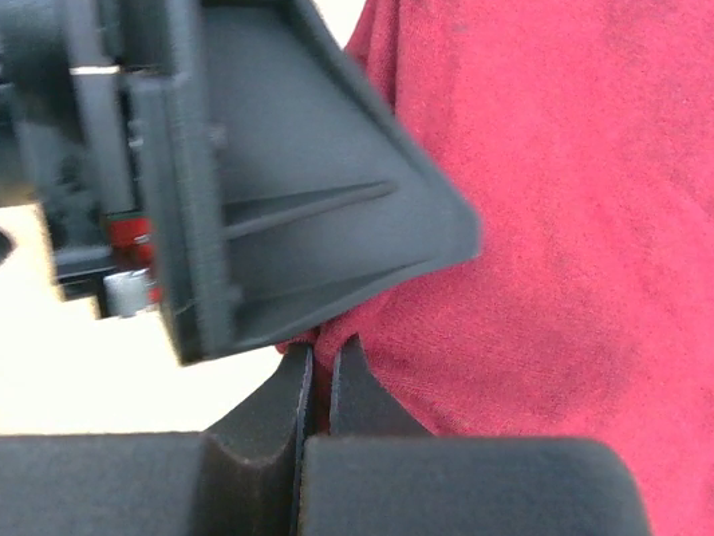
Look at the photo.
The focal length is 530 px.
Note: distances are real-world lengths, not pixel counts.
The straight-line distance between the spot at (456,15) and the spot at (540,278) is 9.0 cm.
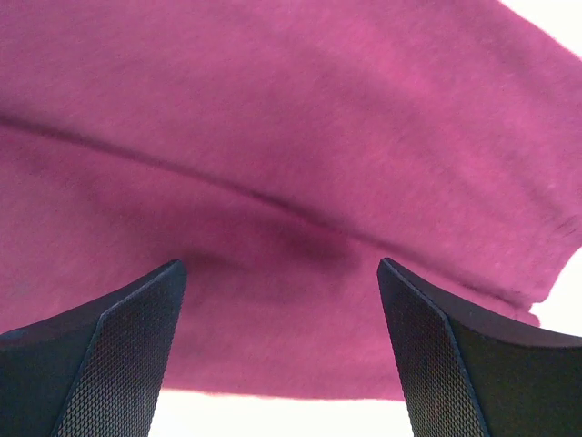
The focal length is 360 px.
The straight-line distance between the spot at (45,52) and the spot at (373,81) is 11.9 cm.
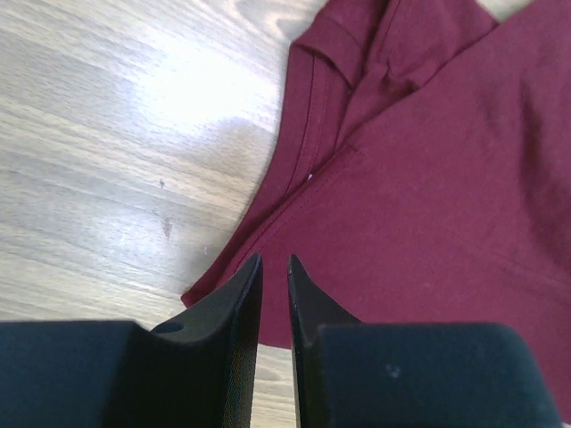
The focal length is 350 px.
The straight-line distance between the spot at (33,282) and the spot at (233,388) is 18.6 cm.
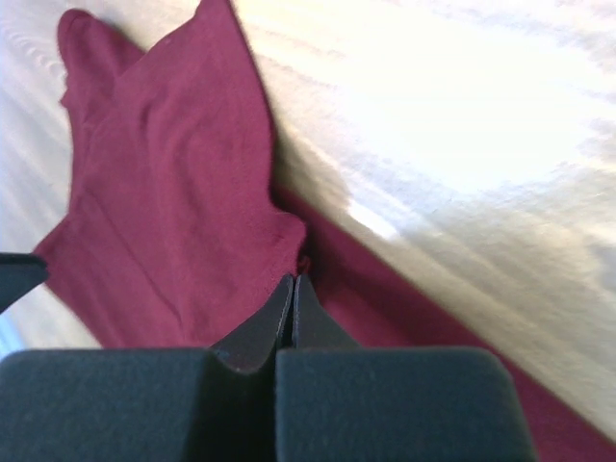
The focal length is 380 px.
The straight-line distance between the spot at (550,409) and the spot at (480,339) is 2.9 cm.
